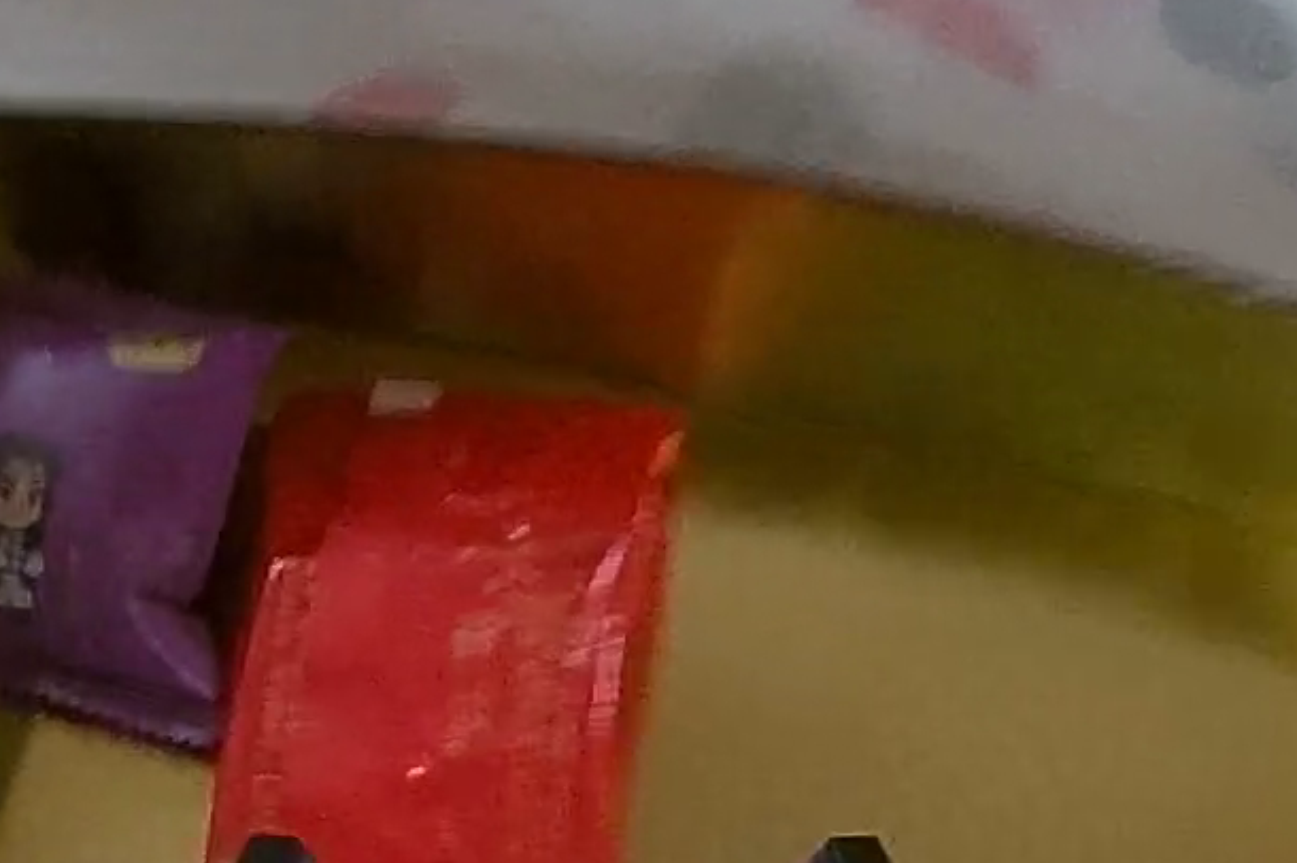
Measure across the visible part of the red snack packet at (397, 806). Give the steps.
Actual size ≈ 6.0 cm
Edges: (213, 799), (625, 815)
Apparent size = √((625 - 213)² + (815 - 799)²) = 412 px
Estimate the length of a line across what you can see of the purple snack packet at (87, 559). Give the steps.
Actual size ≈ 7.2 cm
Edges: (56, 717), (140, 298)
Apparent size = √((140 - 56)² + (717 - 298)²) = 427 px
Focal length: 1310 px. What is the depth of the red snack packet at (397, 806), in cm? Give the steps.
Distance from the camera = focal length × actual size / apparent size = 1310 × 6.0 / 412 = 19.1 cm
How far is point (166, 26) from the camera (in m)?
0.278
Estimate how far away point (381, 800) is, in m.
0.180
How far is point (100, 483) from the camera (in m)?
0.197
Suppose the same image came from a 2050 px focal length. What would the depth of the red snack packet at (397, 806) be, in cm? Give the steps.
Distance from the camera = focal length × actual size / apparent size = 2050 × 6.0 / 412 = 29.9 cm
